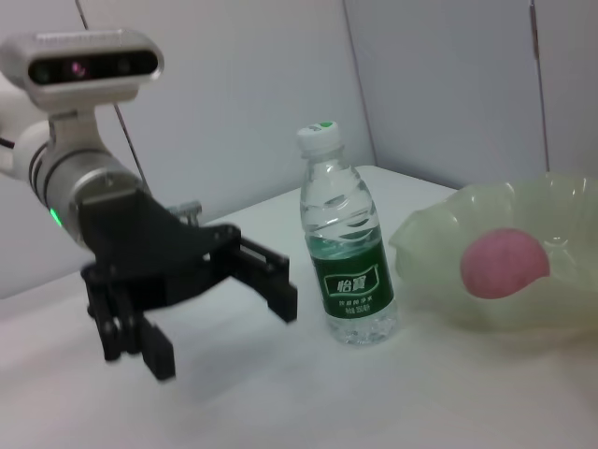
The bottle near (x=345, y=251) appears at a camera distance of 421 mm.
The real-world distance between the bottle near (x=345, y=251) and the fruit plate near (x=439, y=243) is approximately 154 mm.
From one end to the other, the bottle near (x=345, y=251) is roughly 180 mm.
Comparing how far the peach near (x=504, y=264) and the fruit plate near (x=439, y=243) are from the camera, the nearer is the peach.
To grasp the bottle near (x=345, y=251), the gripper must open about 57 mm.
